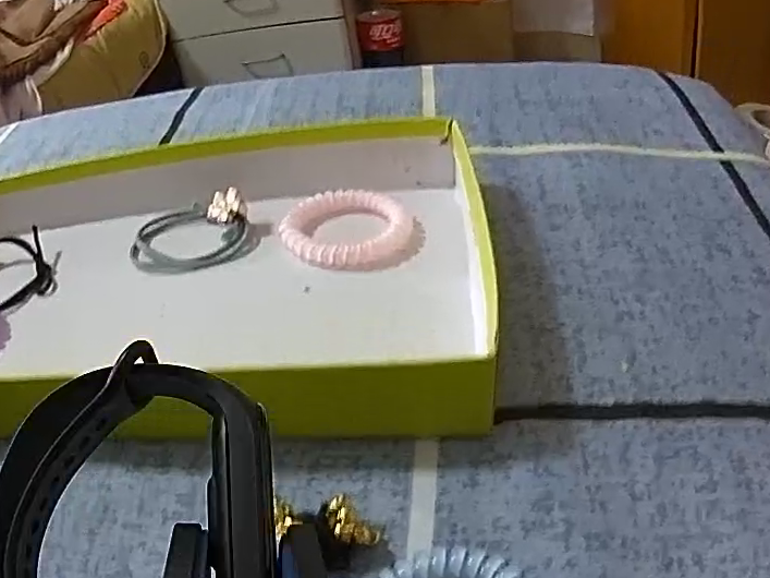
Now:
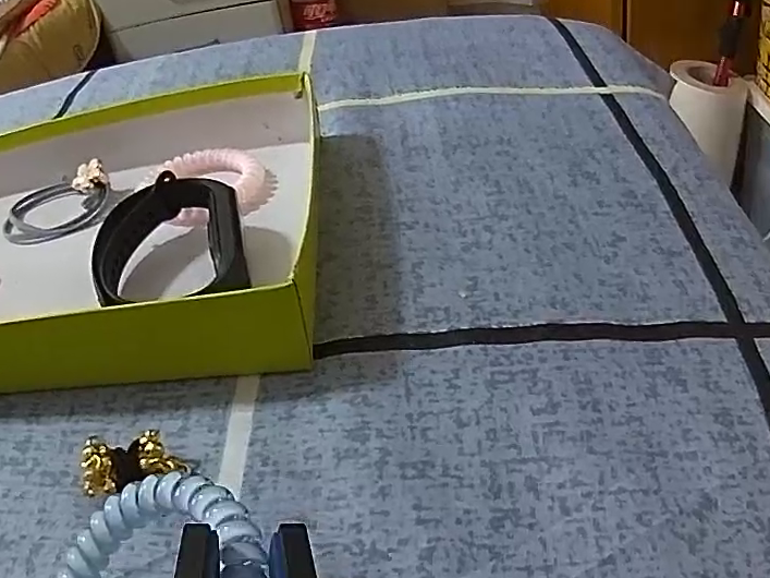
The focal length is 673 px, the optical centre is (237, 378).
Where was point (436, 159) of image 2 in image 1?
[577, 219]
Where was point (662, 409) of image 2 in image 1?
out of view
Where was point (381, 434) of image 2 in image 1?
[564, 505]
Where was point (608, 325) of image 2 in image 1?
[754, 405]
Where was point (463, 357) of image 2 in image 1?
[631, 431]
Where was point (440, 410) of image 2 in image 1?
[615, 483]
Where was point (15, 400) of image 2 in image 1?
[172, 448]
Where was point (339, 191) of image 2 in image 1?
hidden
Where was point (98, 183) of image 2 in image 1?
[237, 216]
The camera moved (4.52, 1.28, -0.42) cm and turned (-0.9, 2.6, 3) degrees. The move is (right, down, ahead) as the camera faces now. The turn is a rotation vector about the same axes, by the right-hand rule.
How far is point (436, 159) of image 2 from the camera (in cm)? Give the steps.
Same point in image 1: (577, 219)
Lens distortion: too large to triangulate
Estimated depth ≈ 25.9 cm
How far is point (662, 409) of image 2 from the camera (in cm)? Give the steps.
Same point in image 1: out of view, so can't triangulate
Estimated depth ≈ 15.5 cm
